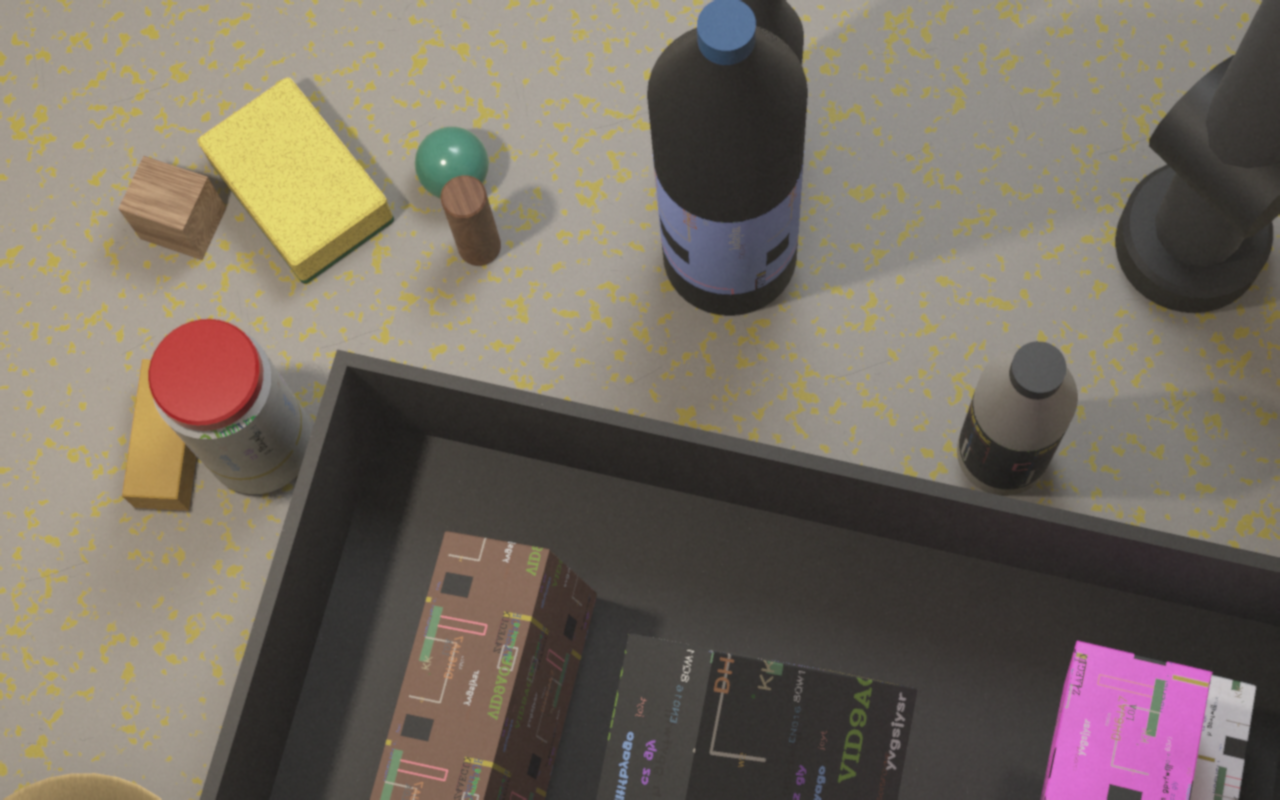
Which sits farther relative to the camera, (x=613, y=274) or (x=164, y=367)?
(x=613, y=274)

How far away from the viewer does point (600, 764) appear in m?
1.238

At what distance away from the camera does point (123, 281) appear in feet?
4.440

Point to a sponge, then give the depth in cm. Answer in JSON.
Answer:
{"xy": [296, 180], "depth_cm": 133.0}

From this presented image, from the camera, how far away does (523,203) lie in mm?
1357

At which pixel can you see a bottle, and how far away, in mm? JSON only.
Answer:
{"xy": [728, 160], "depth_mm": 1101}

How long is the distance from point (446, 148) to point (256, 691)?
37.5 cm

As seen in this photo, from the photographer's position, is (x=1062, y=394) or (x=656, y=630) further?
(x=656, y=630)

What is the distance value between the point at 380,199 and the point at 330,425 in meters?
0.194

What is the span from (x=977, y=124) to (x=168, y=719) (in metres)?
0.647

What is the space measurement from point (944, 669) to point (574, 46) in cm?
48.7

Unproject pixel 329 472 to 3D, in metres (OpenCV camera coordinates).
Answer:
(-0.184, 0.043, 1.214)

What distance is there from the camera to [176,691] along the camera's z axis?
4.157ft

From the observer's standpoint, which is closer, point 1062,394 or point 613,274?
point 1062,394

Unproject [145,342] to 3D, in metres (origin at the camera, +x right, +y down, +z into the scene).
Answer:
(-0.323, -0.038, 1.339)

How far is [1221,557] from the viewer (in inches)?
44.89

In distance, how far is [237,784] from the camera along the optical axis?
3.817 ft

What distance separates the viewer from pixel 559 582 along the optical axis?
1.192 meters

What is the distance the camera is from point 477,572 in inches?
46.33
